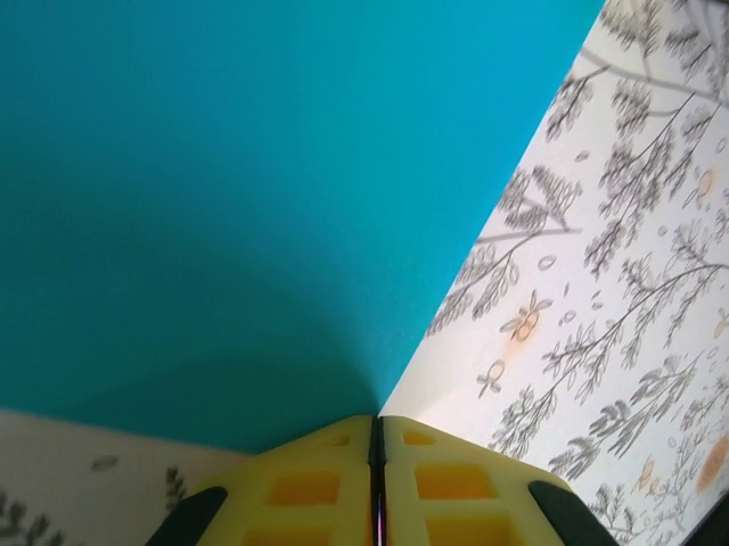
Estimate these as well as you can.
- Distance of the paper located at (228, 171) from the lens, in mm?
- Depth: 64 millimetres.
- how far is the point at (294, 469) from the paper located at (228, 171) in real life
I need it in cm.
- Best guess: 4.7 centimetres.
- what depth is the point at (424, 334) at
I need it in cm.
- It's about 9.5 centimetres away.
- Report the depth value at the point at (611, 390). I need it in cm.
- 15.7 centimetres.
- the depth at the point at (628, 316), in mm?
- It's 148 millimetres away.
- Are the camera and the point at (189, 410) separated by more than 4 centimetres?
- Yep.
